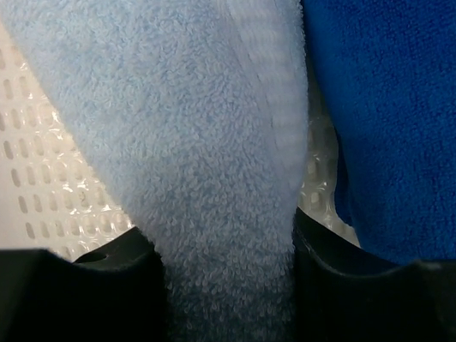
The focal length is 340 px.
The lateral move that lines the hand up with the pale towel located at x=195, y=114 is 0.008 meters to the left.
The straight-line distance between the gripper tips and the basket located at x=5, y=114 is 0.130 meters.
